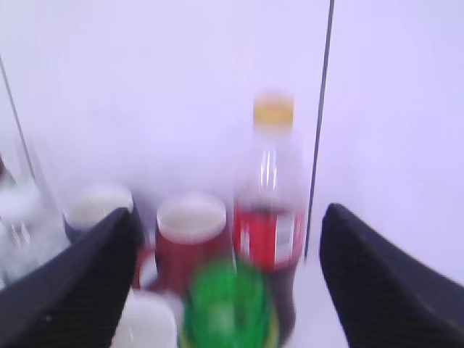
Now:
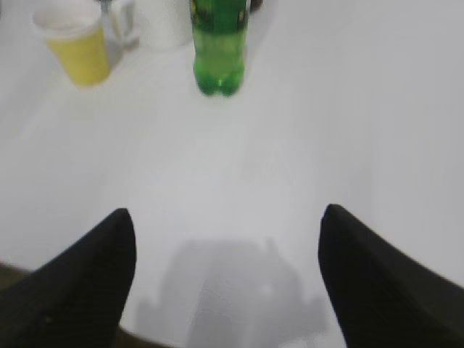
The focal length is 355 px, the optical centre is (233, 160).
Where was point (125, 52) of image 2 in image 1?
out of view
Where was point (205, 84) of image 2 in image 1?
out of view
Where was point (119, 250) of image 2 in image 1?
on the gripper
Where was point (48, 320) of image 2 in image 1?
on the gripper
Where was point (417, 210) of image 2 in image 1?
out of view
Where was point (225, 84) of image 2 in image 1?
out of view
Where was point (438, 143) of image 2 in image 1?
out of view
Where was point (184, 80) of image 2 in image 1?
out of view
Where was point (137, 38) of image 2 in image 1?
out of view
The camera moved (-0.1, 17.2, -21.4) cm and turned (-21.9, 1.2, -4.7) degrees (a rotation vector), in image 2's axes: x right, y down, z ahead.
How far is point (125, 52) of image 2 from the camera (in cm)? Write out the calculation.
Same point in image 1: out of view, so can't triangulate
Depth by eye ~ 40.8 cm
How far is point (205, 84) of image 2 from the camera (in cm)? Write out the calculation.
Same point in image 1: out of view, so can't triangulate
Depth by eye ~ 35.6 cm
